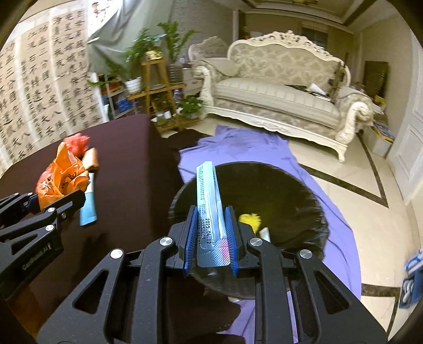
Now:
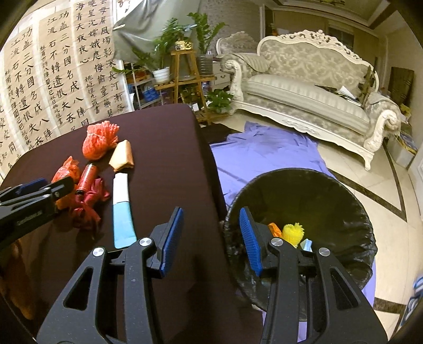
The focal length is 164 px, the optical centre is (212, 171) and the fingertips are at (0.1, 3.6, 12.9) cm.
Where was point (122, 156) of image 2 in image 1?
[89, 161]
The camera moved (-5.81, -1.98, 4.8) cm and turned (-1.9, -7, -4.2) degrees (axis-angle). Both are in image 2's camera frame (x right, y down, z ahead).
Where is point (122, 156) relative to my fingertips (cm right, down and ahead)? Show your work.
In image 1: (89, 161)
Lens distortion: too large to triangulate
Estimated depth ~ 19.1 cm
Right of the camera ~ -11.9 cm
Down from the camera ~ -1.9 cm
Offset = (right, down, depth) - fingertips = (-11.9, -1.9, 19.1) - (0.1, 3.6, 12.9) = (-12.0, -5.5, 6.2) cm
Between the fingers? no
